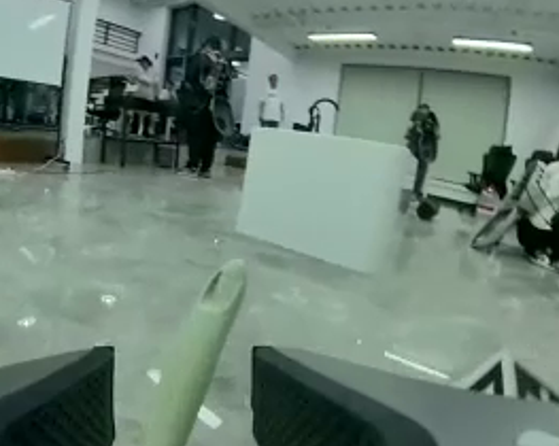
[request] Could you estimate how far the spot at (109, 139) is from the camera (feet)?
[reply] It's roughly 10.9 feet from the lens.
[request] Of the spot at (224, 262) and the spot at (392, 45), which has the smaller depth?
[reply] Should be the spot at (224, 262).
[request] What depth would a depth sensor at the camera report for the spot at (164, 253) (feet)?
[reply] Close to 3.8 feet.
